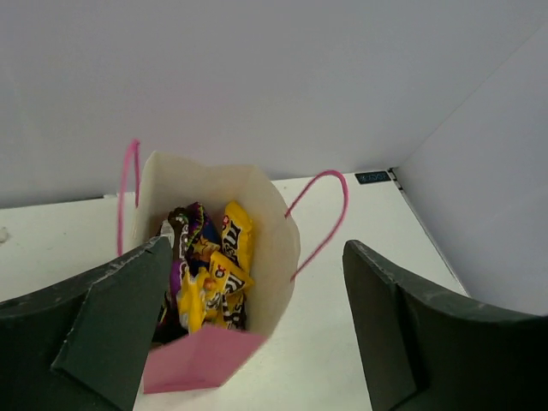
Measure the sideways offset of the bag at pixel (200, 360) from the jaws. Answer in inches. Number only. Use signs: + is right. -2.4
How far ahead along the tool axis is the bag at pixel (200, 360) from the TCP? Answer in inches. Number only. 0.4
